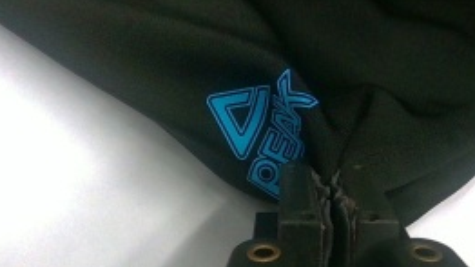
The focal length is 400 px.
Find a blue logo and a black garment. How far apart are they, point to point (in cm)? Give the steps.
Blue logo: at (245, 108), depth ≈ 12.0 cm
Black garment: at (436, 49), depth ≈ 16.8 cm
Difference in the image plane ≈ 8.4 cm
Depth difference = 16.8 − 12.0 = 4.8 cm
Straight-line distance = √(difference in the image plane² + depth difference²) = √(8.4² + 4.8²) = 9.7 cm
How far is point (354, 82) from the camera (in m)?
0.153
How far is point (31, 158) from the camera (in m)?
0.132
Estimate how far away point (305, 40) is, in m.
0.156
